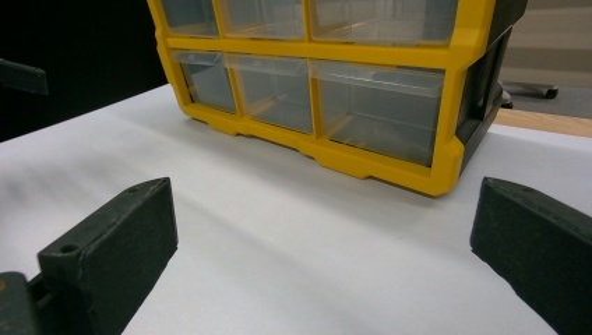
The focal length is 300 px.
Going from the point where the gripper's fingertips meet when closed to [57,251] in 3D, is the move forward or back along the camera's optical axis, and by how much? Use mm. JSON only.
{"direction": "back", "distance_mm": 54}

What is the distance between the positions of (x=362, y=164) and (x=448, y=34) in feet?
0.399

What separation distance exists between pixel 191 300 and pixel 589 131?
0.409 m

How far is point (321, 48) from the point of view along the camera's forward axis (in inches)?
9.97

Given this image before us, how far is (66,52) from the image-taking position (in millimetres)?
841

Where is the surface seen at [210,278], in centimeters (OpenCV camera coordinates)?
(-6.0, 7.8, 21.3)

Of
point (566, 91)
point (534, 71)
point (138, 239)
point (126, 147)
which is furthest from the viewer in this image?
point (566, 91)

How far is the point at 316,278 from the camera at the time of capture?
0.661 feet

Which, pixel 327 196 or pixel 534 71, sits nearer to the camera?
pixel 327 196

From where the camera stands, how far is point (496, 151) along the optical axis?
290 millimetres

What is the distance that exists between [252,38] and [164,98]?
1.164 feet

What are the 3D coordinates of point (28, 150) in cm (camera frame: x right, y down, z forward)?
(-40.9, -2.6, 46.1)

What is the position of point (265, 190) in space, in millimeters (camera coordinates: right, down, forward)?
(-28, 22, 292)

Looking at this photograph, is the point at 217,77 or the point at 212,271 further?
the point at 217,77

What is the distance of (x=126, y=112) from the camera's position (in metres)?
0.554

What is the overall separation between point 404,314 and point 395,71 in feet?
0.532

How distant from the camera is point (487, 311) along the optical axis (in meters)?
0.167

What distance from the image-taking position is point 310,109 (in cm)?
29.7

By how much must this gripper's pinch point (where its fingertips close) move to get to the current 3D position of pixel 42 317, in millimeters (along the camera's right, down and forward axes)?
(-55, 21, -58)

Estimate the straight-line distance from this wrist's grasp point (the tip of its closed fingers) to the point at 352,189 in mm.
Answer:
168

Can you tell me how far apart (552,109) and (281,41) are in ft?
4.603

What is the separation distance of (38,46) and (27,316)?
40.84 inches

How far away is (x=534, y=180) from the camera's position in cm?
25.1

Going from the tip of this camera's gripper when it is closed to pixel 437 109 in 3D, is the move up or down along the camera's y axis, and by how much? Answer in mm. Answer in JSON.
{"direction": "up", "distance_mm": 48}

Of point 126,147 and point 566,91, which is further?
point 566,91

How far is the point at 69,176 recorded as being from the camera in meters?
0.372

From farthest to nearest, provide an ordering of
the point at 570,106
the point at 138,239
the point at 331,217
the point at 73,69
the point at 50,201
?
the point at 570,106 → the point at 73,69 → the point at 50,201 → the point at 331,217 → the point at 138,239
